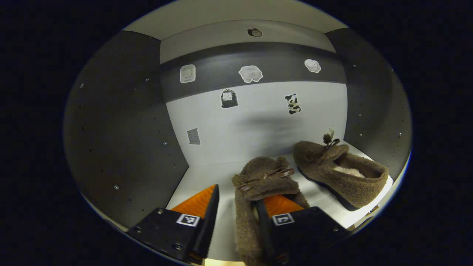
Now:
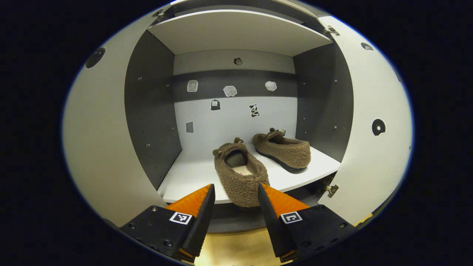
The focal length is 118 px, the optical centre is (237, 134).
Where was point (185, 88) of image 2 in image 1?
[177, 79]
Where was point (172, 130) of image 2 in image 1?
[166, 146]
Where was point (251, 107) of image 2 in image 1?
[288, 98]
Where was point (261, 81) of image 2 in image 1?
[297, 59]
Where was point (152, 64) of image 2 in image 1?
[114, 56]
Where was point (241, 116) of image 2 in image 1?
[273, 115]
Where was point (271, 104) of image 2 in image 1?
[316, 93]
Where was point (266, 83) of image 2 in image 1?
[306, 62]
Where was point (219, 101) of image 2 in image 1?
[234, 91]
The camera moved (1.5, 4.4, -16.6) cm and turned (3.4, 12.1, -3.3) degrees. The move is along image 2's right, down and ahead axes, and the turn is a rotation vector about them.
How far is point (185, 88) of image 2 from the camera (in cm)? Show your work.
Match in image 1: (177, 79)
Lens distortion: too large to triangulate
Depth ≈ 35.8 cm
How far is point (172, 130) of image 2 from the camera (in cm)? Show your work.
Match in image 1: (166, 146)
Lens distortion: too large to triangulate
Depth ≈ 35.0 cm
